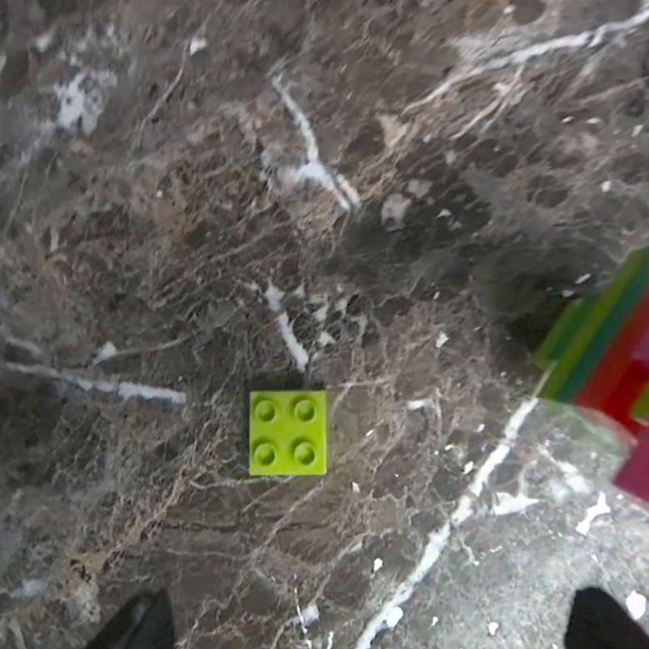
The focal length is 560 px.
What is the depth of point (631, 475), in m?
0.115
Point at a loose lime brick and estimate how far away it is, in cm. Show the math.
Pixel: (287, 431)
Opposite edges: (247, 433), (328, 433)
Apparent size = 328 - 247 = 81 px
Actual size ≈ 3.3 cm
Depth = focal length * actual size / apparent size = 560 * 3.3 / 81 = 22.8 cm
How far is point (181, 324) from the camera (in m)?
0.254
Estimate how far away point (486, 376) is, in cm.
24.8
